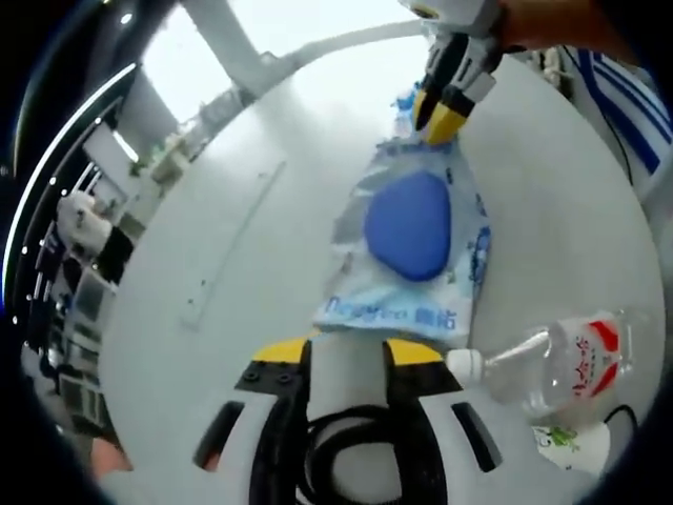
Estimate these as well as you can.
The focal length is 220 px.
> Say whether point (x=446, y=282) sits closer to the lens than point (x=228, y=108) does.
yes
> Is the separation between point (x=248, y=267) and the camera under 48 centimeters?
yes
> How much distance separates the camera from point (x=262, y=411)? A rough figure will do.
6 centimeters
